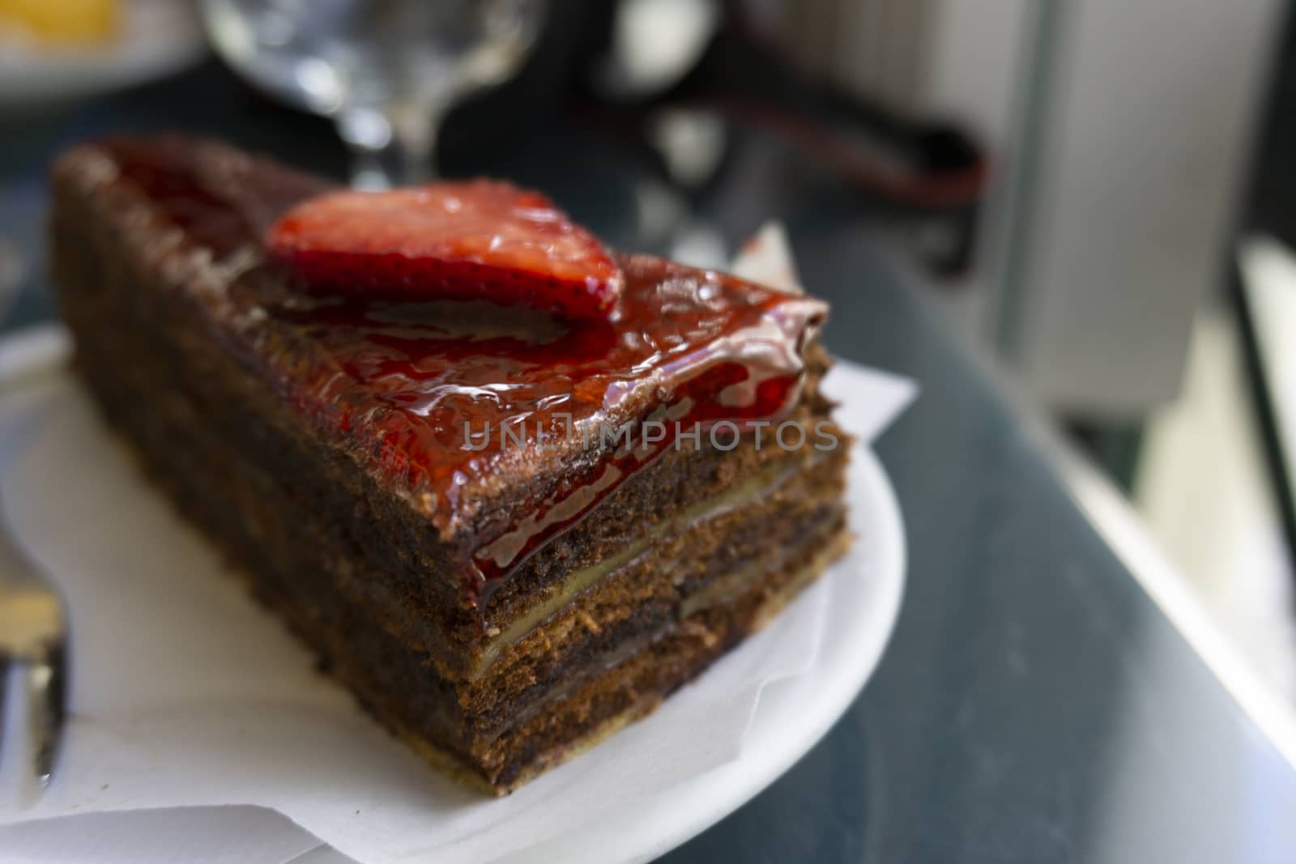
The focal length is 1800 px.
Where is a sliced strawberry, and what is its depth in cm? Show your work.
Pixel: (450, 248)
Edges: (271, 229), (616, 266)
Apparent size = √((616 - 271)² + (266 - 229)²) = 347 px
Physical size ≈ 4.2 cm
Distance = focal length × physical size / apparent size = 1800 × 4.2 / 347 = 21.8 cm
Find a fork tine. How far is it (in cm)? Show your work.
Pixel: (47, 706)
Edges: (43, 785), (49, 641)
Apparent size = √((49 - 43)² + (785 - 641)²) = 144 px
Physical size ≈ 1.7 cm
Distance = focal length × physical size / apparent size = 1800 × 1.7 / 144 = 21.2 cm
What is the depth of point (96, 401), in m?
0.28
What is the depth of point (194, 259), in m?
0.24
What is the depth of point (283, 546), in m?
0.23
